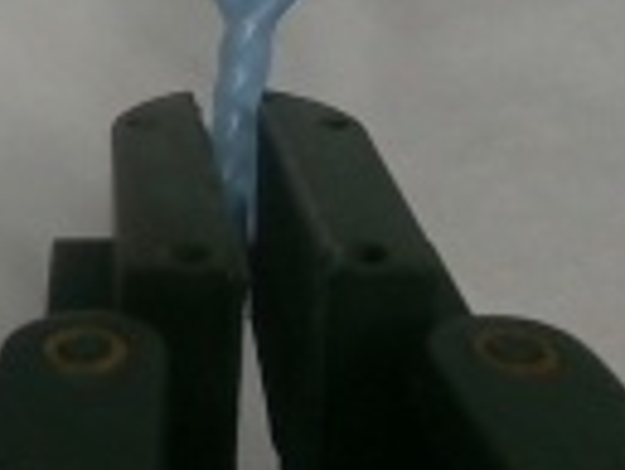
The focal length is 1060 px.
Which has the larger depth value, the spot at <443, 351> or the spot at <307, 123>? the spot at <307, 123>
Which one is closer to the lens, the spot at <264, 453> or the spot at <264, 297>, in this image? the spot at <264, 297>
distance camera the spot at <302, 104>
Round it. 10 cm
